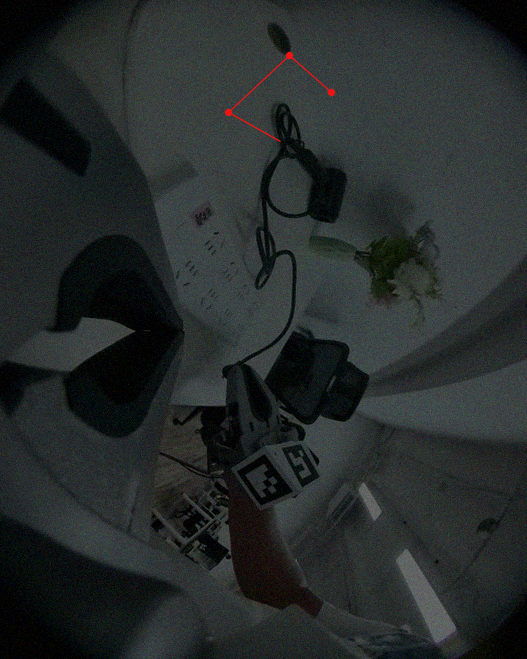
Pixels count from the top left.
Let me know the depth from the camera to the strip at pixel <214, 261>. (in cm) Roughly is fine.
16 cm
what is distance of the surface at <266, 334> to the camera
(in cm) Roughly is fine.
43 cm
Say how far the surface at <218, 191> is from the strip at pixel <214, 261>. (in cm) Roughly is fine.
9 cm
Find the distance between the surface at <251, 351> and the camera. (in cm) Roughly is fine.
39 cm
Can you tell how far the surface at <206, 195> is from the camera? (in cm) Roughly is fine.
12 cm
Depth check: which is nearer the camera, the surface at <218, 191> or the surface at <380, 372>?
the surface at <218, 191>
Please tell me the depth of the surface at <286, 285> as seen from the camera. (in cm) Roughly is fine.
41 cm
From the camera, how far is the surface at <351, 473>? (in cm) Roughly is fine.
340 cm
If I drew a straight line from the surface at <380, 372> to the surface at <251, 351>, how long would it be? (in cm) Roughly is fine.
143 cm
